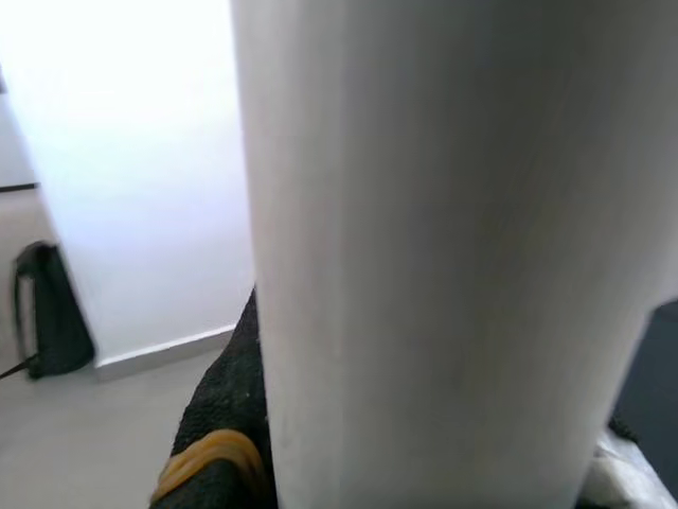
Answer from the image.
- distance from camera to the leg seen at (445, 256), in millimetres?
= 46
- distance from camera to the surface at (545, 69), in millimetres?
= 39
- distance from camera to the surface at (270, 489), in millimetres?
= 66
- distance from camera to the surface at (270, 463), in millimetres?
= 67
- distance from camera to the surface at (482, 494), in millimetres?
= 62
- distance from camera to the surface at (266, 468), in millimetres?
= 66
